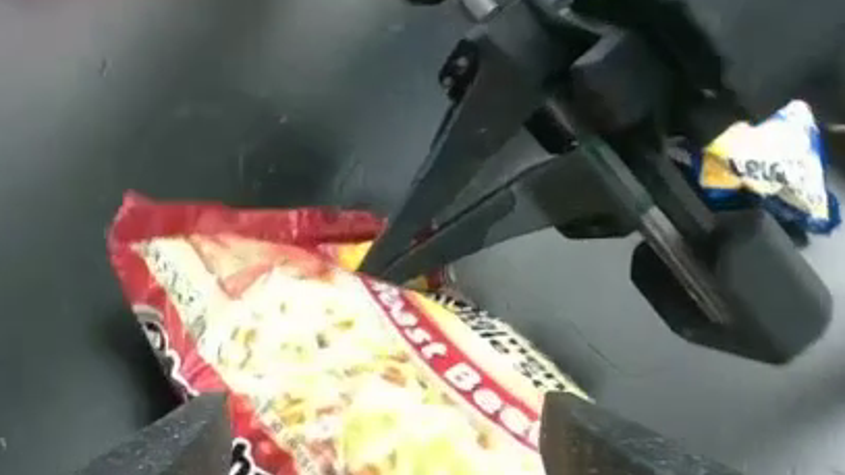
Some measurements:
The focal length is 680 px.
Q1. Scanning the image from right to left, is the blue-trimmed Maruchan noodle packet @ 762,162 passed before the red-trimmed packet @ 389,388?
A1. yes

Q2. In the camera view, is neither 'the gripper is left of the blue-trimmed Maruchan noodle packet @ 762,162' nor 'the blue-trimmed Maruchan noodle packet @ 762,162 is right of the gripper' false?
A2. yes

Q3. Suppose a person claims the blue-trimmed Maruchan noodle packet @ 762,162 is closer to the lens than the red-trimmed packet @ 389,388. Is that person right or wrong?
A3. wrong

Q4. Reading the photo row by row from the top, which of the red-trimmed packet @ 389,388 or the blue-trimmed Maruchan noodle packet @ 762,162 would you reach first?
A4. the blue-trimmed Maruchan noodle packet

